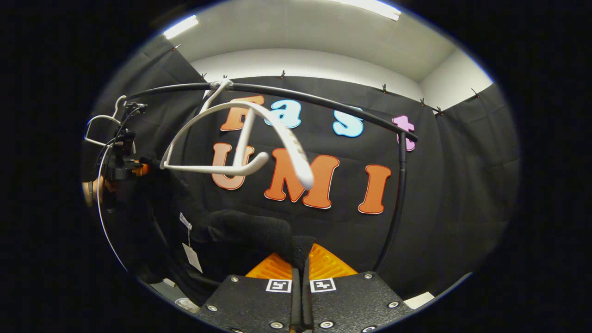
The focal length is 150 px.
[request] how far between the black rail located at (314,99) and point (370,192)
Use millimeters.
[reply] It's about 664 mm.
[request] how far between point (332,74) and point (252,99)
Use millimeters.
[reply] It's about 869 mm.
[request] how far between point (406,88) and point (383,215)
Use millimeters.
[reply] It's about 1703 mm.
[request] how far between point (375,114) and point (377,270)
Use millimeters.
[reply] It's about 958 mm.
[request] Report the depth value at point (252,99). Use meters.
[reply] 0.977 m from the camera.
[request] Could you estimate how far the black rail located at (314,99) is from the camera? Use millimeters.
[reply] The camera is 251 mm from the black rail located at (314,99).
